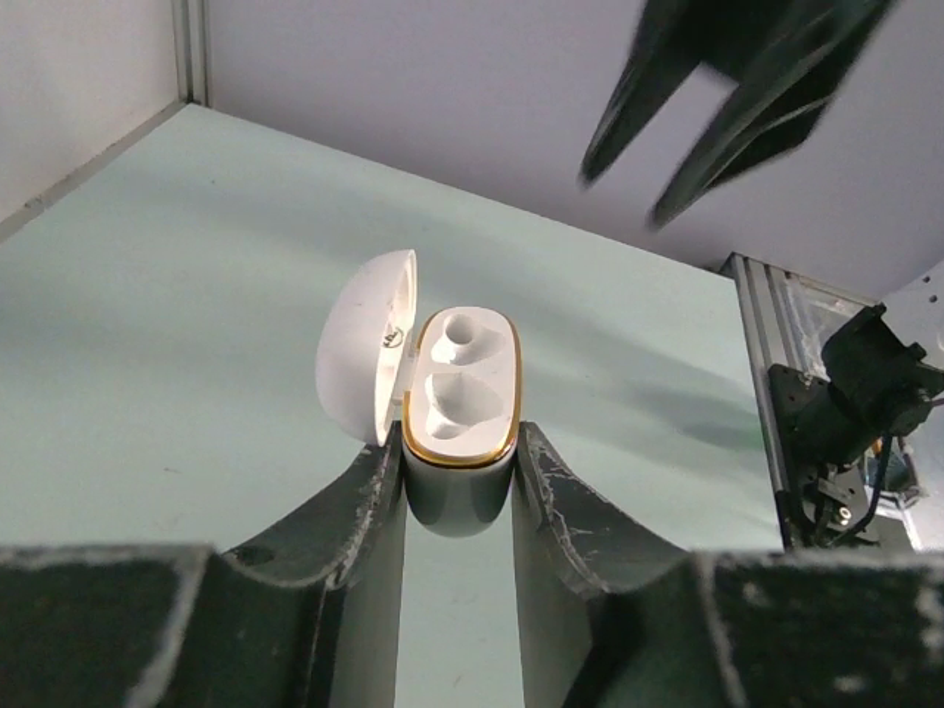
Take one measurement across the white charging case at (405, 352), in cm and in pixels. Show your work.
Real span ≈ 4.9 cm
Edge pixels: (347, 283), (507, 472)
Span in the image = √((507 − 347)² + (472 − 283)²) = 248 px
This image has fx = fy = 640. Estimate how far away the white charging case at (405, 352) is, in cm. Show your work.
Depth = focal length × real span ÷ span in the image = 640 × 4.9 ÷ 248 = 12.6 cm
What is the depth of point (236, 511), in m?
0.42
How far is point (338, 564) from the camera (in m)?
0.07
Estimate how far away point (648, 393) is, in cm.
60.6
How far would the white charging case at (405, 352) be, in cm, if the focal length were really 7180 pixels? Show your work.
Depth = focal length × real span ÷ span in the image = 7180 × 4.9 ÷ 248 = 141.9 cm
